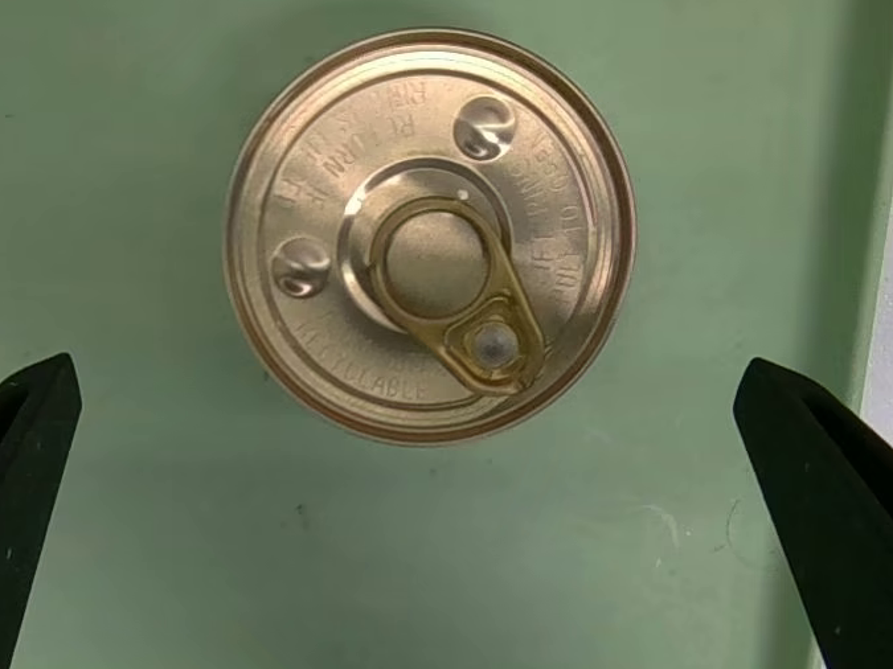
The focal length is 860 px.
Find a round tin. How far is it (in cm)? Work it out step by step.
Pixel: (431, 198)
Endpoints: (430, 31), (430, 443)
Apparent size = 443 - 31 = 412 px
Real size ≈ 6.8 cm
Depth = focal length × real size / apparent size = 860 × 6.8 / 412 = 14.2 cm
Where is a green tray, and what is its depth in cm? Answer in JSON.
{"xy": [402, 661], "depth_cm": 20.3}
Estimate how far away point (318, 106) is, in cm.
14.0
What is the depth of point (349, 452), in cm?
19.4
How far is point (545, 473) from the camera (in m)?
0.19
